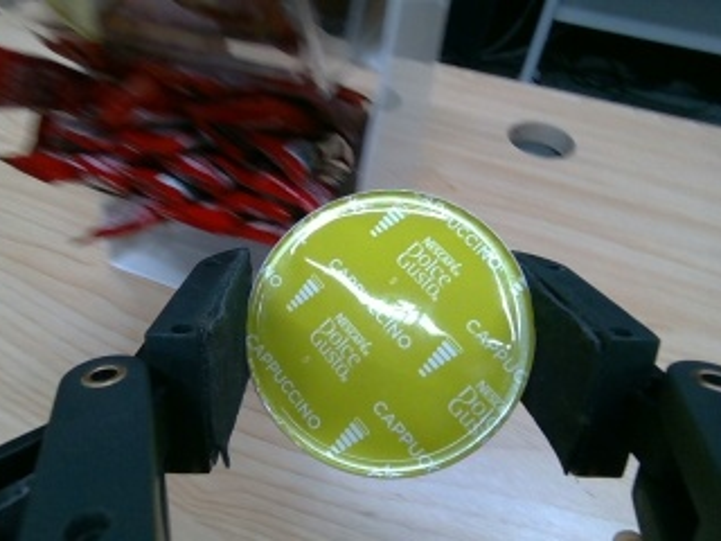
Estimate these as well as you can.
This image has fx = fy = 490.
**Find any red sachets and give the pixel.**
(185, 125)

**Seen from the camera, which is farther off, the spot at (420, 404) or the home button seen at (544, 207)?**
not in view

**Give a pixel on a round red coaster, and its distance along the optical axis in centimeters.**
not in frame

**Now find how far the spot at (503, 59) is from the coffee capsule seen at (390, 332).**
199.7 cm

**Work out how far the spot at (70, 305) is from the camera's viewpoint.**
24.6 cm

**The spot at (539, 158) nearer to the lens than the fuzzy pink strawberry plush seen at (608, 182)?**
no fuzzy pink strawberry plush visible

